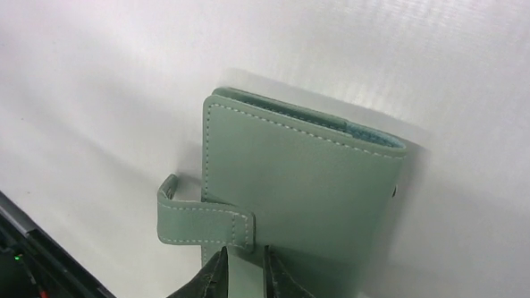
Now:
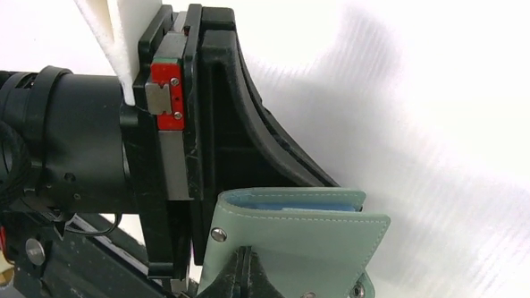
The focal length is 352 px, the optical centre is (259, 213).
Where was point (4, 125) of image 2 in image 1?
moved
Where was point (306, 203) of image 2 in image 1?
moved
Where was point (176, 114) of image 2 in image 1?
moved
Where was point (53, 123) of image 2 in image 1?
moved
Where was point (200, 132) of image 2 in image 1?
moved
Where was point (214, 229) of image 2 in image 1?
moved
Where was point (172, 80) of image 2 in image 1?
moved
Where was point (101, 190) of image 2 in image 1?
moved
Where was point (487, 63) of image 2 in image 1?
out of view
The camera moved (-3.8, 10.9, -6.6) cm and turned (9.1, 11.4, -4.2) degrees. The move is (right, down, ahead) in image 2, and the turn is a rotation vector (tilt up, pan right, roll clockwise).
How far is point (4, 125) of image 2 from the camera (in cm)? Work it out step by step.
Match in image 1: it moved, so can't triangulate
Depth by eye ≈ 11.6 cm
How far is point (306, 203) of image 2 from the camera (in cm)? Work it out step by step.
Match in image 1: it moved, so can't triangulate
Depth by eye ≈ 14.4 cm
